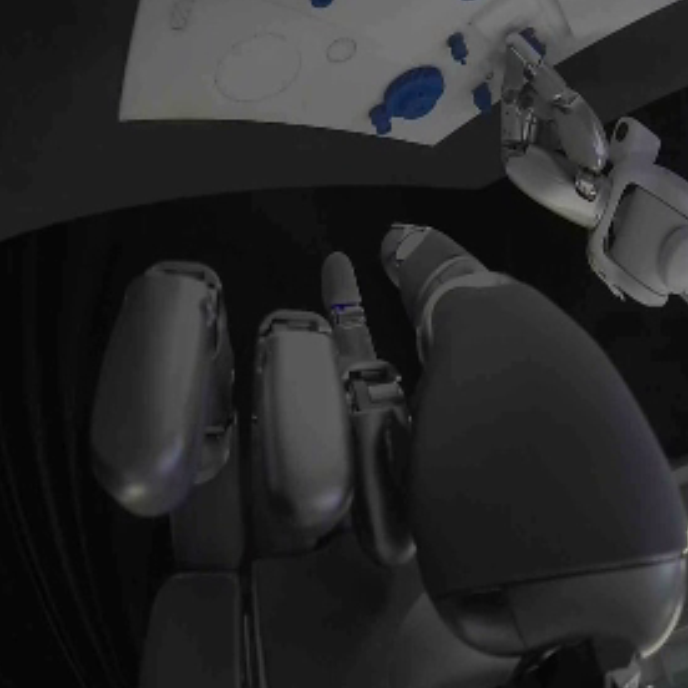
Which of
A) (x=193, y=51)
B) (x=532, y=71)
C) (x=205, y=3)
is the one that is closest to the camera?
(x=205, y=3)

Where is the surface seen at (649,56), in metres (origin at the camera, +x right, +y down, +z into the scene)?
(0.402, -0.327, 0.260)

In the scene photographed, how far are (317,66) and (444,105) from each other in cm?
18.3

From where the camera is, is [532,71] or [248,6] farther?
[532,71]

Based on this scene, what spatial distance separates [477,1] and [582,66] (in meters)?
0.23

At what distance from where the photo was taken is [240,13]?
6.19 inches

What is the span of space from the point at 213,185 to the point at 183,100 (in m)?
0.14

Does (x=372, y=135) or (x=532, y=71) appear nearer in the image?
(x=532, y=71)

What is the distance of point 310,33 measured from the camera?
0.19 m

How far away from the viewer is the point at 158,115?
208 mm

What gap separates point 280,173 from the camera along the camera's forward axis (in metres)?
0.38

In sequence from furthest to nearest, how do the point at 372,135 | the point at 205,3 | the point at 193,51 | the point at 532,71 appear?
the point at 372,135
the point at 532,71
the point at 193,51
the point at 205,3

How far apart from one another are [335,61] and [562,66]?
28.4cm

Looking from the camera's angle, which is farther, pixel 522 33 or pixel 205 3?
pixel 522 33

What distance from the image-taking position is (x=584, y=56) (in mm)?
266

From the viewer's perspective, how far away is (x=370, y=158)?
1.388 feet

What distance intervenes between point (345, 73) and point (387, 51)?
37 millimetres

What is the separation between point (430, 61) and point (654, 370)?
3.628 ft

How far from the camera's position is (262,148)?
0.32 m

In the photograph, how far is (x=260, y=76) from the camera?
214mm

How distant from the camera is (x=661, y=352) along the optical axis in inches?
29.35

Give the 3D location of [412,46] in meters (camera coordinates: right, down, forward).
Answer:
(0.047, -0.195, 0.226)

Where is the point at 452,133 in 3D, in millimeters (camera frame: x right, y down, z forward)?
(144, -239, 415)
